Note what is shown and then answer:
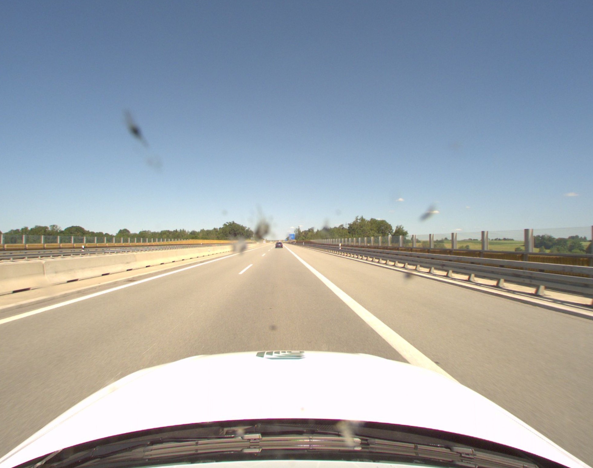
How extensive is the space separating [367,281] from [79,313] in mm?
8760

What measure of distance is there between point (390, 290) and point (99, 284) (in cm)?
975

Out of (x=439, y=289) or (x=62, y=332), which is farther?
(x=439, y=289)

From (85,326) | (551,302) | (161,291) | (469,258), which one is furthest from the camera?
(469,258)

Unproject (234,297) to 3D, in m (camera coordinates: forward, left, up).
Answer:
(7.97, 1.73, -1.72)

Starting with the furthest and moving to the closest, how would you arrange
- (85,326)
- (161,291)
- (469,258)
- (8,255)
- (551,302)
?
(8,255) > (469,258) > (161,291) > (551,302) > (85,326)

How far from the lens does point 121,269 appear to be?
519 inches

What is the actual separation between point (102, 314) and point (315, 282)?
22.0 feet

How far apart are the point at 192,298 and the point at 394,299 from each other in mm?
5338

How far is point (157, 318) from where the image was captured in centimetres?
568

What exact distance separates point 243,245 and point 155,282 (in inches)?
1972

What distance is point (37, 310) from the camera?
642 centimetres

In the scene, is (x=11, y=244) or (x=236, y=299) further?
(x=11, y=244)

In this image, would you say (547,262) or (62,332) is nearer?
(62,332)

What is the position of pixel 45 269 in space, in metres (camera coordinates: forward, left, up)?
(8.93, 8.08, -1.14)

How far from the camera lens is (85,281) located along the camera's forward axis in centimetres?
1007

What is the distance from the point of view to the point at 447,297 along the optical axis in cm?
781

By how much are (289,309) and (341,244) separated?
3179 cm

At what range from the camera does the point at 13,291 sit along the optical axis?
298 inches

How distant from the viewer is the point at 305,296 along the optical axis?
8026 millimetres

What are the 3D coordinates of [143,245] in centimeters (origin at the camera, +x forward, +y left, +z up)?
(4635, 2493, -185)

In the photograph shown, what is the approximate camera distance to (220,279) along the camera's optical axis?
11907mm

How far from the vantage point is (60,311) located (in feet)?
20.9
